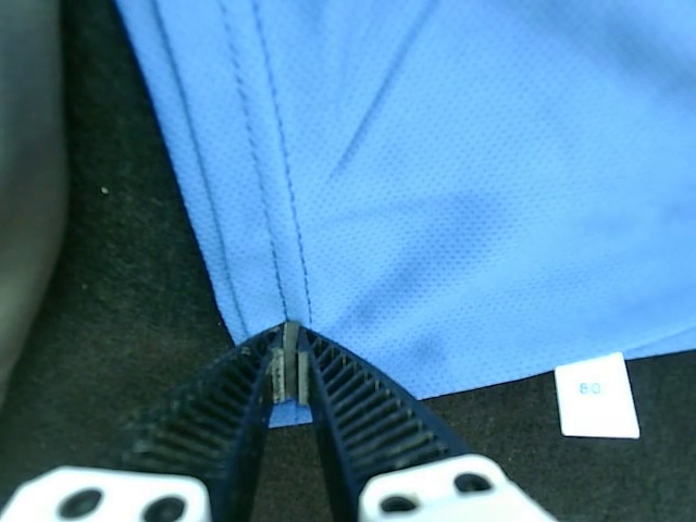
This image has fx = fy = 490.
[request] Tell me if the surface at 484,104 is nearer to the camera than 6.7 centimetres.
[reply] no
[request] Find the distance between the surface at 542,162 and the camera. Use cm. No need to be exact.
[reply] 13
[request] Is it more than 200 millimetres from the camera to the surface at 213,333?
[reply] no
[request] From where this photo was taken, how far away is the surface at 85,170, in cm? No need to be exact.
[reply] 14
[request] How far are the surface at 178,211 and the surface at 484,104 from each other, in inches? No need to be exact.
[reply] 3
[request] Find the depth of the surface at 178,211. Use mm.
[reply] 138
